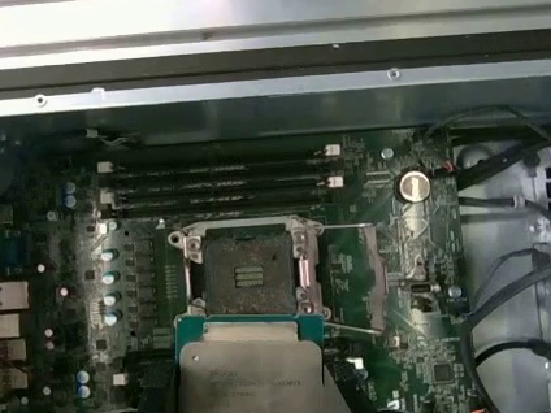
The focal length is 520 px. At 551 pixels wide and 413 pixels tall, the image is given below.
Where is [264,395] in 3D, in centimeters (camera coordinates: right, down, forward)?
(-0.4, 5.7, 15.9)

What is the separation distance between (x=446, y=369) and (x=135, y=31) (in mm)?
317

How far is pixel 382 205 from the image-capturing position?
1.159ft

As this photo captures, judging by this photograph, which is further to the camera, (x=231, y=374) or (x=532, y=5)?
(x=532, y=5)

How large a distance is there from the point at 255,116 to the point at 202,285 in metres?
0.120

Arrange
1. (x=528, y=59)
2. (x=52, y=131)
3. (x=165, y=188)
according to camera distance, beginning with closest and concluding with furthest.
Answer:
1. (x=528, y=59)
2. (x=52, y=131)
3. (x=165, y=188)

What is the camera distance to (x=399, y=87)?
0.681 feet

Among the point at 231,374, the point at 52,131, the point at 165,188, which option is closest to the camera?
the point at 231,374

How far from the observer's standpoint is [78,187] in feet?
1.098

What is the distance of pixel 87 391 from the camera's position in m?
0.323

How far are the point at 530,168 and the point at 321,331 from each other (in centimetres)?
27.0

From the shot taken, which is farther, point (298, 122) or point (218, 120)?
point (298, 122)

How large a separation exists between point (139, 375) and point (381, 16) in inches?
11.81

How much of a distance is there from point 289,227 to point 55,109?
18.6cm

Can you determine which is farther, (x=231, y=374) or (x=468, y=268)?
(x=468, y=268)

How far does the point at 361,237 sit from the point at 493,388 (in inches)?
5.41

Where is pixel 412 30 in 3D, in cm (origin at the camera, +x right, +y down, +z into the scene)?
(9.8, -12.7, 37.7)

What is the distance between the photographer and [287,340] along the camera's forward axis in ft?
0.530

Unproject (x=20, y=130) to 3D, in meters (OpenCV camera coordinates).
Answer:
(-0.136, -0.040, 0.260)

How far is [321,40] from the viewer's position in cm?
37.5

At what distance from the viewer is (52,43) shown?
359mm

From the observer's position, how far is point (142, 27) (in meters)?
0.366

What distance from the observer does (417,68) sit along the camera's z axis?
0.205 m
